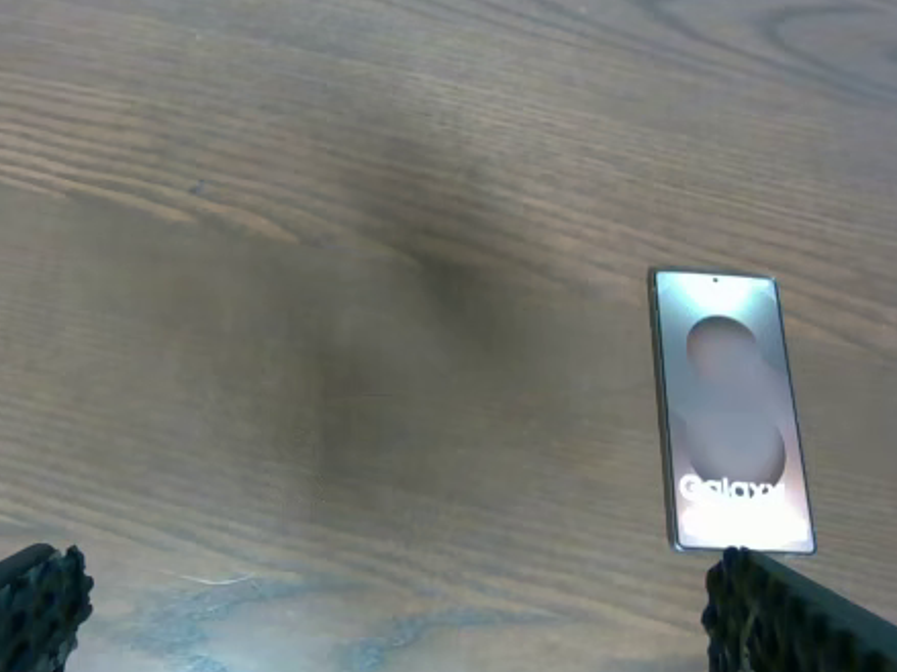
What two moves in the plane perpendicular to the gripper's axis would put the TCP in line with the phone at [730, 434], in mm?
right 189 millimetres and down 134 millimetres
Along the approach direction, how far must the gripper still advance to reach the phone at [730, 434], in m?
0.246 metres
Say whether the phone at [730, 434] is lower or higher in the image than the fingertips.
higher
